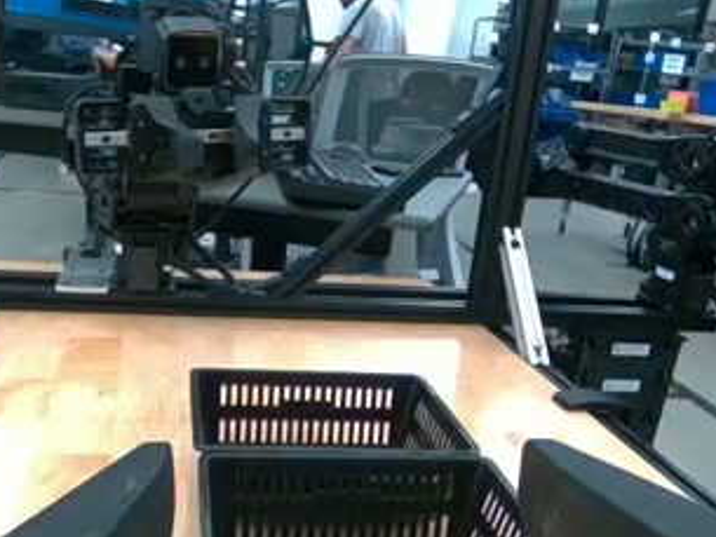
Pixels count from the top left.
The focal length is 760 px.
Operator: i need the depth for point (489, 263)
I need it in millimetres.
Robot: 804 mm.
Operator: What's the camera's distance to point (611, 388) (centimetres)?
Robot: 86.3 cm.
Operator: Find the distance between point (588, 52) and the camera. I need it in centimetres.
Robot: 488.5 cm.
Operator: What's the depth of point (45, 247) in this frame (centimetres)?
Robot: 320.6 cm.
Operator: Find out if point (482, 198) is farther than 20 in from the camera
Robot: Yes.
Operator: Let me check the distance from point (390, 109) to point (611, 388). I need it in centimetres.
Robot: 123.6 cm.
